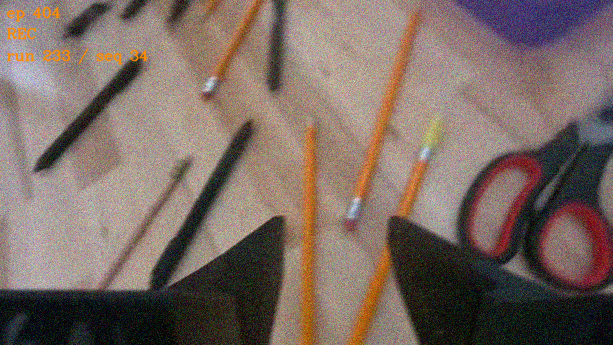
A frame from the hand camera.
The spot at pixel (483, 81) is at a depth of 21.1 cm.
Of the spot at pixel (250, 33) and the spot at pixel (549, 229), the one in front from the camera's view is the spot at pixel (549, 229).
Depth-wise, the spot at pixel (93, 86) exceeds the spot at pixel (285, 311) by 12.1 cm.
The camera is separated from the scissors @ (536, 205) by 17.2 cm.
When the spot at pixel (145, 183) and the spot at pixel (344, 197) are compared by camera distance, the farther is the spot at pixel (145, 183).
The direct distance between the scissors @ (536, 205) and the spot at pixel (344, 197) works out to 10.8 cm.
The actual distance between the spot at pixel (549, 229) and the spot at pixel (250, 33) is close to 26.8 cm.
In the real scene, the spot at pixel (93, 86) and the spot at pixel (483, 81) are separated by 35.0 cm, point to point.
